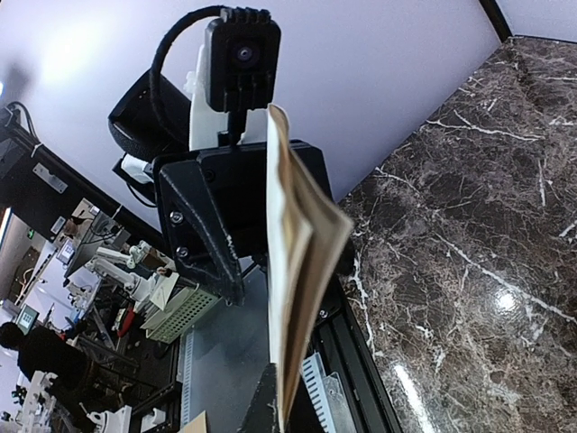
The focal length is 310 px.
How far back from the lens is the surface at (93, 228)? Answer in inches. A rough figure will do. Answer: 32 inches
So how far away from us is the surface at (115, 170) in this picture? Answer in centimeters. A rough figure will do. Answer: 53 centimeters
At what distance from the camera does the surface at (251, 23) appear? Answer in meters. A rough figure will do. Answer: 0.13 meters
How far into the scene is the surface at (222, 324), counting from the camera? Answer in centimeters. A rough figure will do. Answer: 73 centimeters
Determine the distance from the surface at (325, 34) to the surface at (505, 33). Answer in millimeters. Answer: 498 millimeters
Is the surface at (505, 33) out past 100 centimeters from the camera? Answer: No
